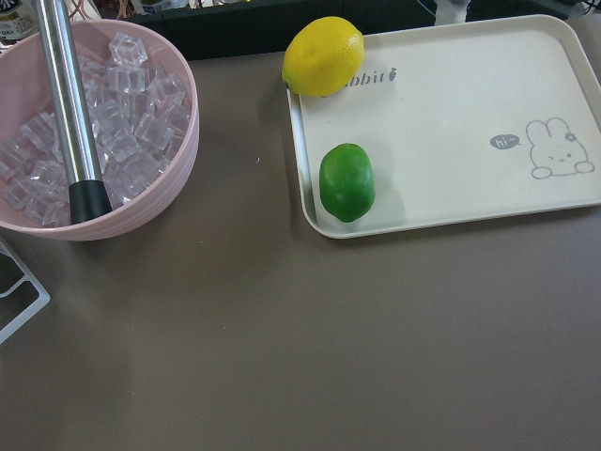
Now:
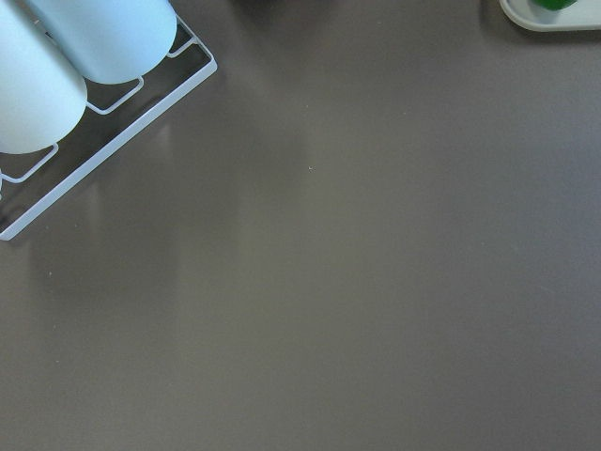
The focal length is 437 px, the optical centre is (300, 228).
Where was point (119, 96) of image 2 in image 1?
out of view
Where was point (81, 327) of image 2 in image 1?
out of view
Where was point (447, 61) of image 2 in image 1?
[263, 273]
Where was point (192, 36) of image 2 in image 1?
[24, 274]
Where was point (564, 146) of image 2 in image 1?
[376, 345]
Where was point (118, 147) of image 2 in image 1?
out of view
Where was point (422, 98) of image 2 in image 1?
[240, 310]
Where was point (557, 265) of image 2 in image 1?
out of view
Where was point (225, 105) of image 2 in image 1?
[55, 336]
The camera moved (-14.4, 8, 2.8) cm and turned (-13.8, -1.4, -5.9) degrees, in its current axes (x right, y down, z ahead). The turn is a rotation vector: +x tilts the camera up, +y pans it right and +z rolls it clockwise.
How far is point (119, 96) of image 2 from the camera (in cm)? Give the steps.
Same point in image 1: out of view, so can't triangulate
Estimated depth: about 35.7 cm
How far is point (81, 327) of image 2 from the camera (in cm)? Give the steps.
Same point in image 1: out of view, so can't triangulate
Estimated depth: about 34.0 cm
